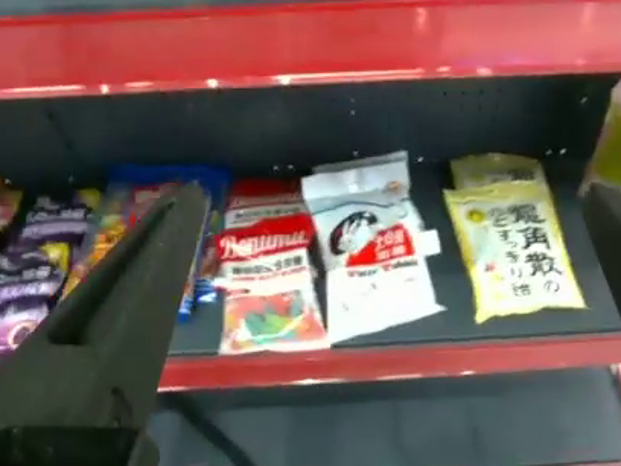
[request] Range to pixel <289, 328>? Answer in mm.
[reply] Maybe 587 millimeters.
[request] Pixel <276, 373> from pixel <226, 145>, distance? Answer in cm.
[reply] Approximately 32.8 centimeters.
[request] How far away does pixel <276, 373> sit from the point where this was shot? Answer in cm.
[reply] Looks like 59.0 centimeters.
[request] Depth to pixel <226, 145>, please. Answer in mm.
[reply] 725 millimeters.
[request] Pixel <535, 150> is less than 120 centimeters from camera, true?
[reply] yes
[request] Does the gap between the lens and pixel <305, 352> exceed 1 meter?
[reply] no
